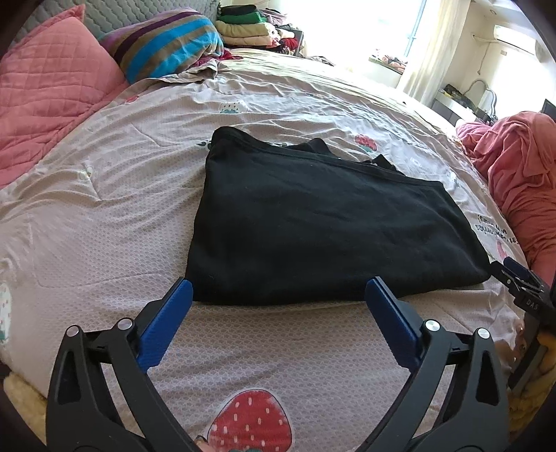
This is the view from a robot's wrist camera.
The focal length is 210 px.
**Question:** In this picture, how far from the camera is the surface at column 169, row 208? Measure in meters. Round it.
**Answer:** It's about 0.20 meters away.

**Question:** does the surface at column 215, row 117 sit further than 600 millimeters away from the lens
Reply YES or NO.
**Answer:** NO

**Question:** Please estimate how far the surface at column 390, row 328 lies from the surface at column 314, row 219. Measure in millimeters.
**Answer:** 129 millimeters or so.

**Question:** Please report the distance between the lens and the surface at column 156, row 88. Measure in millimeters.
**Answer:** That's 423 millimeters.

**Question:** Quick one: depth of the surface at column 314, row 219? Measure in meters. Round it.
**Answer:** Estimated at 0.19 meters.

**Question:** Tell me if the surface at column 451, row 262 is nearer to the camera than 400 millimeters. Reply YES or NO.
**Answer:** YES

